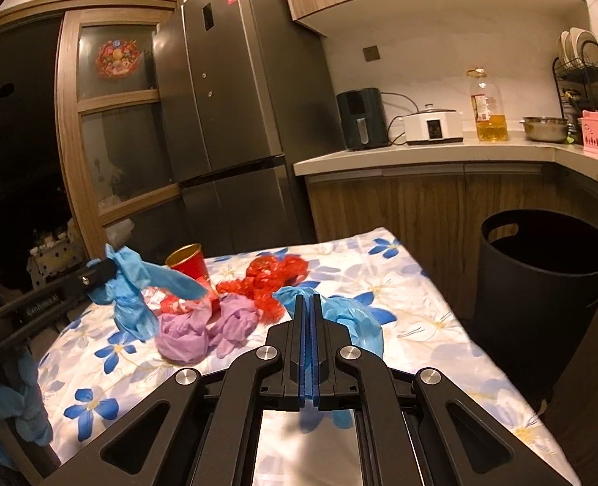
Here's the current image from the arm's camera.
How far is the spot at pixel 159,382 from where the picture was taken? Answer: Maybe 24.0 cm.
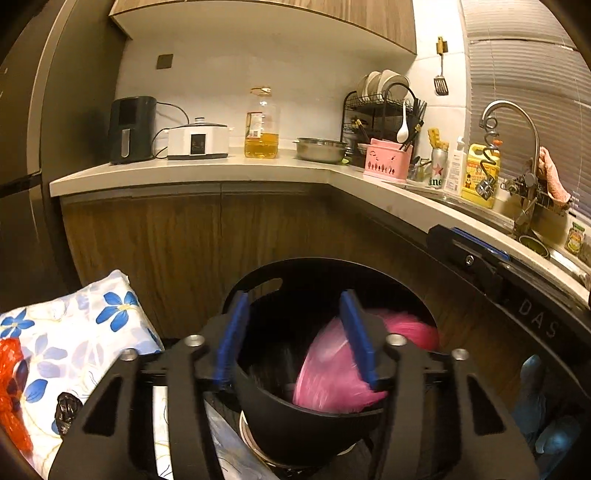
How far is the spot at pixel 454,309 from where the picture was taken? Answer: Maybe 31.5 cm.
